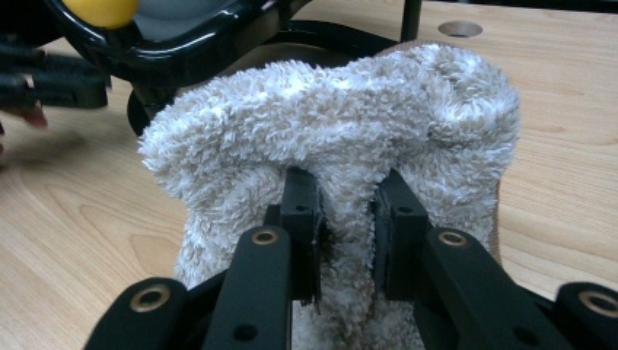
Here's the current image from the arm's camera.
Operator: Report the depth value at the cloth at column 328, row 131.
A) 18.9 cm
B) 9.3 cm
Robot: B) 9.3 cm
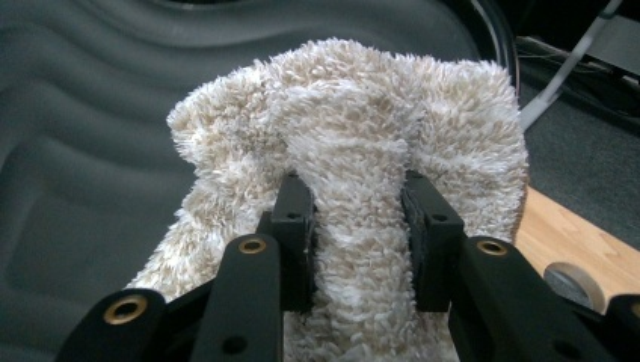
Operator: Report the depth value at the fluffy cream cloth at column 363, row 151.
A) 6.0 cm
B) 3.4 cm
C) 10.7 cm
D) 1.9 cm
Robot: C) 10.7 cm
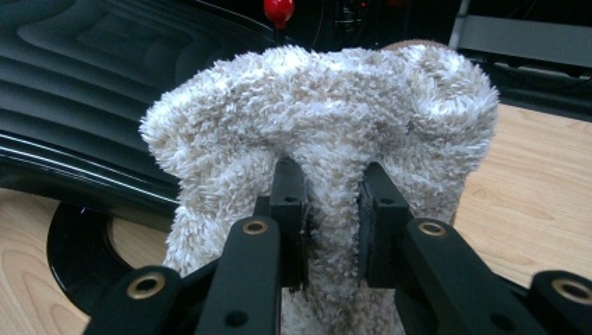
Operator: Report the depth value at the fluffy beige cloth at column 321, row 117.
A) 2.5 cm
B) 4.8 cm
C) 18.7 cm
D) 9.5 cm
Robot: D) 9.5 cm
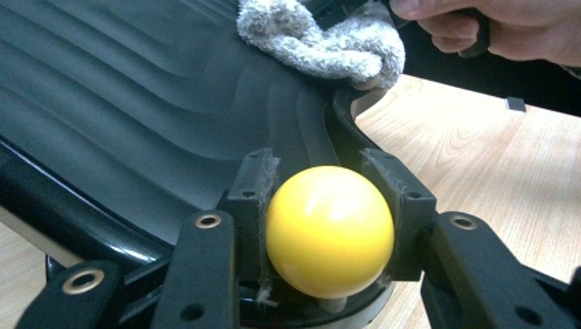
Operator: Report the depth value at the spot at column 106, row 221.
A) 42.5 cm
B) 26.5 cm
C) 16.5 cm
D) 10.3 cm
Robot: D) 10.3 cm
